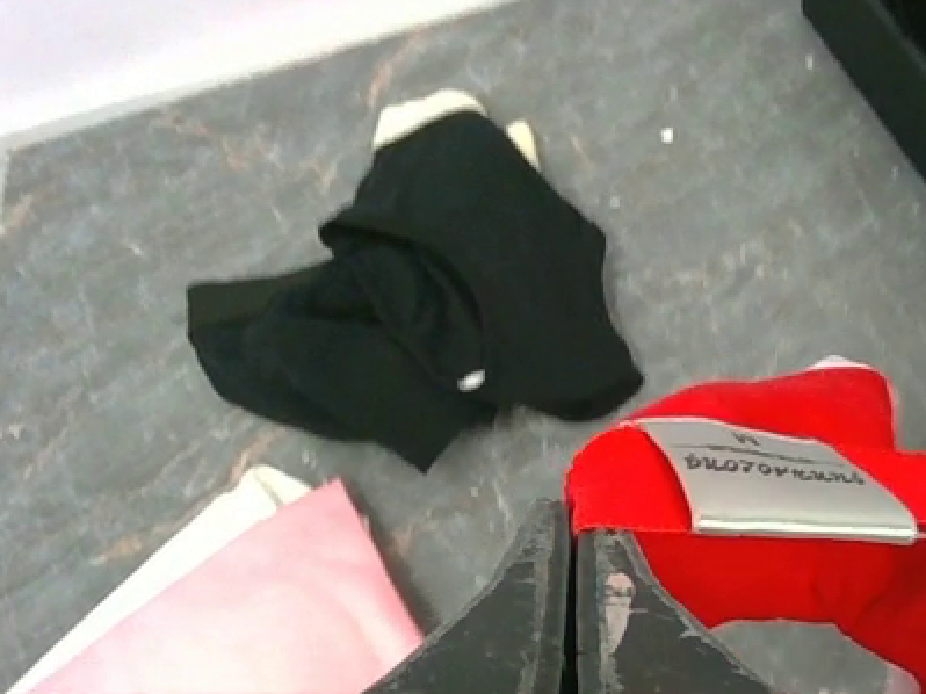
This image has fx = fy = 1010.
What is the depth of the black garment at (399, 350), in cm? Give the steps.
Actual size ≈ 19.4 cm
Opposite edges: (297, 426), (581, 216)
Size in the image = √((581 − 297)² + (426 − 216)²) = 353 px
Distance = focal length × actual size ÷ size in the image = 1010 × 19.4 ÷ 353 = 55.5 cm
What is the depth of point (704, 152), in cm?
59.9
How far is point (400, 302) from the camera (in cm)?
55.4
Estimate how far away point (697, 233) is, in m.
0.58
